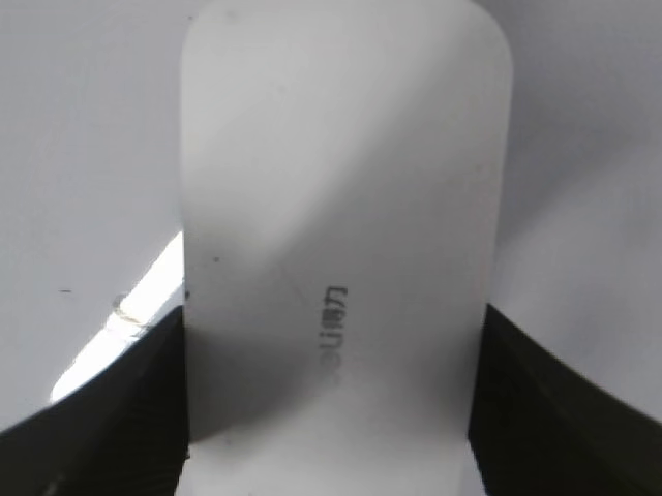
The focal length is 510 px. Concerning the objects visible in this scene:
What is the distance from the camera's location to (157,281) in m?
0.17

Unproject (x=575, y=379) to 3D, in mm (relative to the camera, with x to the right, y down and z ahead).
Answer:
(40, 25, 85)

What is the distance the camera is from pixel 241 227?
97mm

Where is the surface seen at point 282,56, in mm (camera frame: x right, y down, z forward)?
(-9, -32, 93)

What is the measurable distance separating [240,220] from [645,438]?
0.07m

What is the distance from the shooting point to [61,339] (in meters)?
0.18

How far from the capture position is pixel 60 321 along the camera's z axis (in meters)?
0.18

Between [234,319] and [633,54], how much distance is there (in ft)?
0.49

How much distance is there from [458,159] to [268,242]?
0.04 m

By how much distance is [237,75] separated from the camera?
0.09 meters

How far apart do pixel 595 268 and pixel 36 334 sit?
0.639 ft

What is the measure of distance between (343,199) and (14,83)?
0.13m

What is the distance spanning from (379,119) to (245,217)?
1.23 inches

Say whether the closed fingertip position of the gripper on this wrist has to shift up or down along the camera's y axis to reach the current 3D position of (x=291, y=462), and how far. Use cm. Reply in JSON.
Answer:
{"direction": "down", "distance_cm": 2.4}

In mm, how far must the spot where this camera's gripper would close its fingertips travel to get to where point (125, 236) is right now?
88

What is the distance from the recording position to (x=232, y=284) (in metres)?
0.10

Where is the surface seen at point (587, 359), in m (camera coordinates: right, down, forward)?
(0.091, 0.046, 0.183)

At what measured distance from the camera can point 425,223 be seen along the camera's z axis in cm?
9.7

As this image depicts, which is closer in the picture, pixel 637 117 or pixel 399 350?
pixel 399 350

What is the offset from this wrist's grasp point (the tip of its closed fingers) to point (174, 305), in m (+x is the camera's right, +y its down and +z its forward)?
(-0.054, 0.001, 0.056)

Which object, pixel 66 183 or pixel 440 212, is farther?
pixel 66 183

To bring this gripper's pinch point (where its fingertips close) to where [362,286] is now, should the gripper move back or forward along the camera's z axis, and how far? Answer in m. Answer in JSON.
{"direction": "back", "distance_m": 0.023}

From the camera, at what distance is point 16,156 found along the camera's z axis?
16.5cm

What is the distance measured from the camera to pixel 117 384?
0.08 meters
